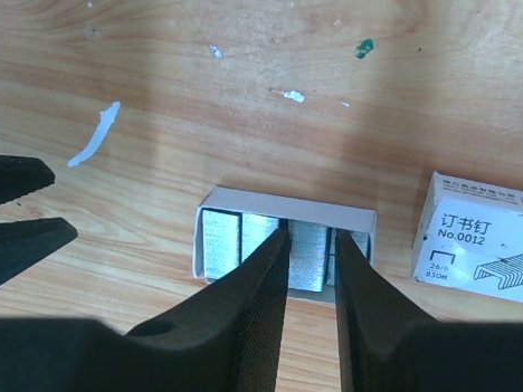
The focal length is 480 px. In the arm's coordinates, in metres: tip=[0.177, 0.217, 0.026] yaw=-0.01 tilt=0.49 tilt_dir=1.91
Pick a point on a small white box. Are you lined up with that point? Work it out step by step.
Small white box: at (520, 246)
Where the gripper would land: (311, 236)
Error right in the image ≈ 0.060 m
Error up in the image ≈ 0.006 m (measured parallel to the ground, though from here the point appears below the landing spot)
Image right, in the arm's axes = (cos(yaw), sin(yaw)) = (cos(-0.01), sin(-0.01)) = (1.000, -0.010)
Image up, in the arm's axes = (-sin(yaw), cos(yaw)) = (0.010, 1.000)
Move = error right × image right + error up × image up = 0.060 × (1.000, -0.010) + 0.006 × (0.010, 1.000) = (0.060, 0.005) m
Target = tip + move = (0.177, 0.217) + (0.060, 0.005) = (0.237, 0.222) m
Length of the move = √(0.060² + 0.005²) = 0.060 m
Lined up (within 0.02 m)? 0.060 ≥ 0.02, so no
